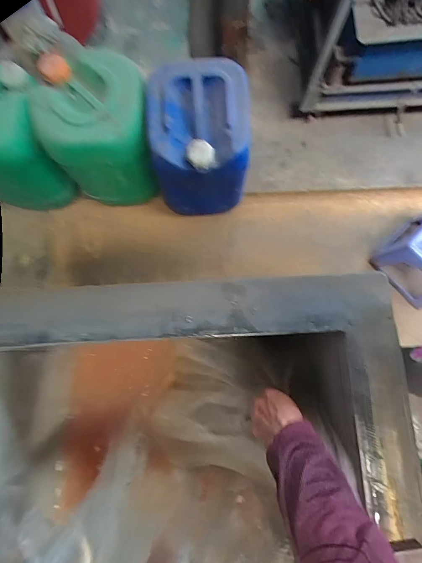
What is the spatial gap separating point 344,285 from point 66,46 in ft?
3.085

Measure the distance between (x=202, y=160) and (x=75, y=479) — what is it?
0.756 metres

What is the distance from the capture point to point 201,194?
38.84 inches

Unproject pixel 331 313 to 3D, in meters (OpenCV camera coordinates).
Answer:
(0.156, 0.041, 0.412)

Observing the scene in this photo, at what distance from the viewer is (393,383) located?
401mm

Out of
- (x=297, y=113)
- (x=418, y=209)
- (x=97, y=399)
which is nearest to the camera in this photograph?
(x=97, y=399)

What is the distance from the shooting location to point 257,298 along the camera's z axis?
41.7 cm

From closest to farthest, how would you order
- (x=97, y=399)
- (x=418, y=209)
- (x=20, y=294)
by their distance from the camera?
(x=20, y=294) < (x=97, y=399) < (x=418, y=209)

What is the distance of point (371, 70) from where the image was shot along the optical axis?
45.06 inches

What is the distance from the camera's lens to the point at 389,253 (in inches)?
43.15

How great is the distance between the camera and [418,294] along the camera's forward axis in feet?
3.723

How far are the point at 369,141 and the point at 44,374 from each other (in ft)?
4.476

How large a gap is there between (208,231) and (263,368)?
2.406ft

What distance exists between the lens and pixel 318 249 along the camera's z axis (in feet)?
4.076

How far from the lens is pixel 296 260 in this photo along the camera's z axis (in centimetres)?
125.1

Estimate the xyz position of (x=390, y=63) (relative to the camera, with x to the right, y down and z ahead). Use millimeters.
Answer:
(626, -760, 1105)

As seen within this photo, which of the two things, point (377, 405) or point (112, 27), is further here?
point (112, 27)

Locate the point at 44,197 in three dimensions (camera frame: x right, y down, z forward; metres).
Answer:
(-0.562, -0.284, 1.070)

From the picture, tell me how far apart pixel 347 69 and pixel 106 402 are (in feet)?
4.356

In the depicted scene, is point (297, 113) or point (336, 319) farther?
point (297, 113)

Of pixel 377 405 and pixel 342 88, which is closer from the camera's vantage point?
pixel 377 405

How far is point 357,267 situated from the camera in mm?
1233

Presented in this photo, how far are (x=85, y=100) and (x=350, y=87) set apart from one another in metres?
1.010
